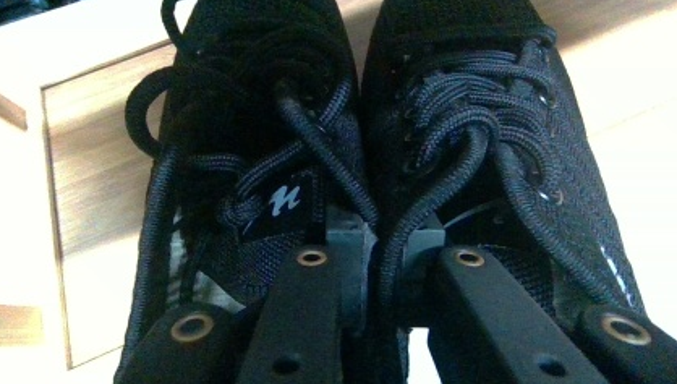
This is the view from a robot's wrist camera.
Q: Along the viewing direction, how far away is pixel <350, 281>?
A: About 0.081 m
Q: From where this photo was taken, how far away is pixel <415, 298>?
A: About 0.082 m
Q: If you measured from the camera, would pixel <668, 177> or pixel <12, 52> be closer?
A: Pixel <668, 177>
Q: Could you estimate how much farther pixel <12, 25> is from the camera than pixel <115, 127>?
A: About 0.036 m
Q: Along the viewing direction, how far away is pixel <60, 345>?
A: About 0.168 m
